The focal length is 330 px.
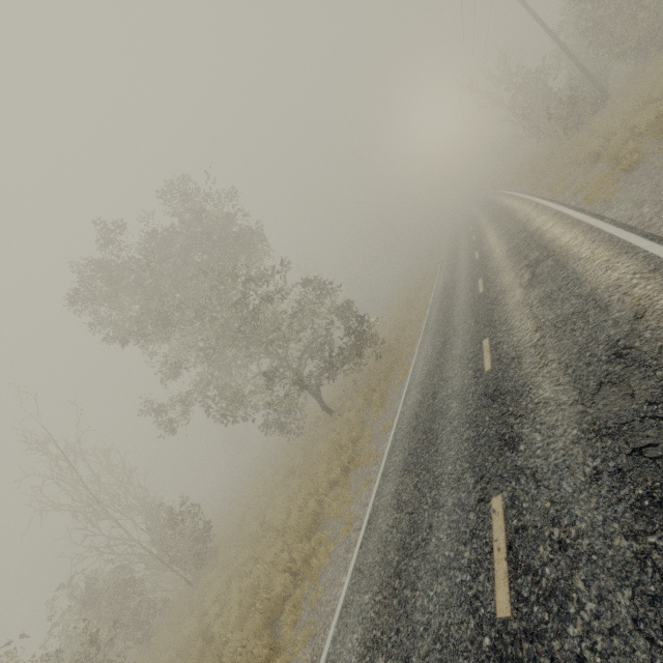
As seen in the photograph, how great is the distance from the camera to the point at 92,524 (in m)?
15.0

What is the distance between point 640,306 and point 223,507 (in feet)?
109

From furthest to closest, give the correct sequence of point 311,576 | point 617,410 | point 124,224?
point 124,224, point 311,576, point 617,410

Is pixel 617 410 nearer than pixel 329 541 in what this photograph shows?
Yes

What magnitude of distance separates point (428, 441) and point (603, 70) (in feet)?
105

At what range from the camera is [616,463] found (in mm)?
3672

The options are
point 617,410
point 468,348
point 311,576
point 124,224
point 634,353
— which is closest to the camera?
point 617,410

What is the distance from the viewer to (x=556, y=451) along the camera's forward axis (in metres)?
4.43

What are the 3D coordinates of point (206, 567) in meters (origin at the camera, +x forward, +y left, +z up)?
(16.12, 6.07, -11.46)

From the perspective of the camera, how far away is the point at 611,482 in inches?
140

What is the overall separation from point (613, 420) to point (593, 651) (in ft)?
8.07

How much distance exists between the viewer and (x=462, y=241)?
2647 centimetres

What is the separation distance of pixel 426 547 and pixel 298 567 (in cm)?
480

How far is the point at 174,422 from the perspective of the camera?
15.5 meters

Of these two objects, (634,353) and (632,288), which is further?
(632,288)

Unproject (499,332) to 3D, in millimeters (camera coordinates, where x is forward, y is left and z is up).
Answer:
(8570, -4352, -13)

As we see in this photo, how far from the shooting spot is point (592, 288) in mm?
6656

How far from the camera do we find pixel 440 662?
3.66 metres

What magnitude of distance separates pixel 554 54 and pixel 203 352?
34894mm

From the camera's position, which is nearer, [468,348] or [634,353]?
[634,353]

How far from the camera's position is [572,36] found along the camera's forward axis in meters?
24.2
